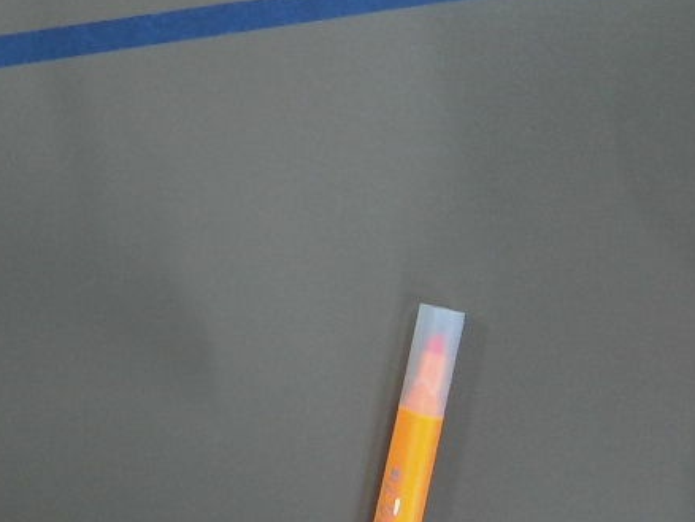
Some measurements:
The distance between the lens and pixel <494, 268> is 26.4 cm.
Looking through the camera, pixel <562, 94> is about 26.5 cm away.
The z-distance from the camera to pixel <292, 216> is 24.9 cm.
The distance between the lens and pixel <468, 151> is 26.0 cm.
